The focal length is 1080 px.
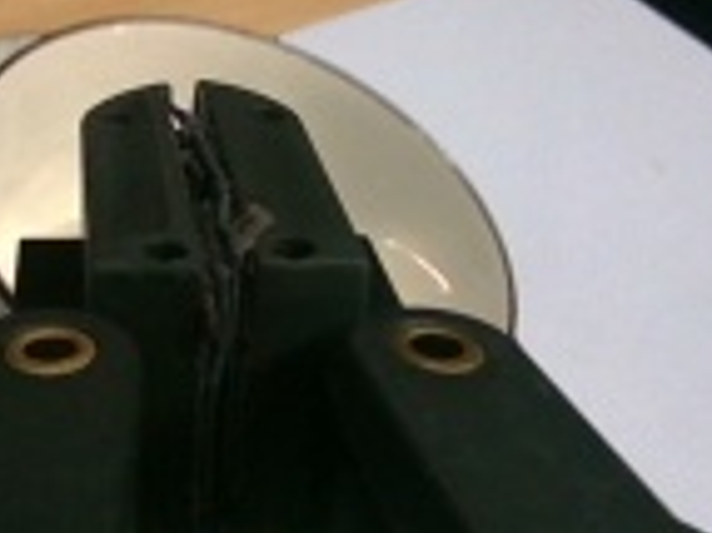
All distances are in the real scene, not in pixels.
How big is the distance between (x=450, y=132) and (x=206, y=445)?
321 millimetres

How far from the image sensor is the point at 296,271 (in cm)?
8.3

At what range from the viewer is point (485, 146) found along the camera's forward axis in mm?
400

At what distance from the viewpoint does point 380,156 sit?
0.841 feet

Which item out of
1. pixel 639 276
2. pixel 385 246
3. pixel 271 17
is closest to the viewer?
pixel 385 246

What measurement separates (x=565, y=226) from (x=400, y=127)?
14.3 centimetres

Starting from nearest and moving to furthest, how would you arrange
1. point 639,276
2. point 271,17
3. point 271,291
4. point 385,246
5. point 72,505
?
point 72,505 < point 271,291 < point 385,246 < point 639,276 < point 271,17

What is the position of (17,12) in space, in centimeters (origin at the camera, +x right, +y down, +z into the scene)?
(-12.2, -9.2, 37.6)

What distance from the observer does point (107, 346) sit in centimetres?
7.4

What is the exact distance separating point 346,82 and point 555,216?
0.487 ft

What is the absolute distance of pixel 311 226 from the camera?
8.8cm

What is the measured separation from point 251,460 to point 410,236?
16.5 centimetres

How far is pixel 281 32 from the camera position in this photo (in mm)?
427

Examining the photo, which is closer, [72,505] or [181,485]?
[72,505]

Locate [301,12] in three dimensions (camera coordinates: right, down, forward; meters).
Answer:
(-0.022, -0.104, 0.445)

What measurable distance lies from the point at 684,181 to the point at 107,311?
0.381 metres

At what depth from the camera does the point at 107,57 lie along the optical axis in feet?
0.775

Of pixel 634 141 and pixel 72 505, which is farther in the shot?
pixel 634 141

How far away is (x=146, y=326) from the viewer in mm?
82

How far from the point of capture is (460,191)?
25.0 centimetres

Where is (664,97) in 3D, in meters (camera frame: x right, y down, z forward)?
(0.120, -0.069, 0.472)

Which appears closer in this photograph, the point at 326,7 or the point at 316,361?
the point at 316,361
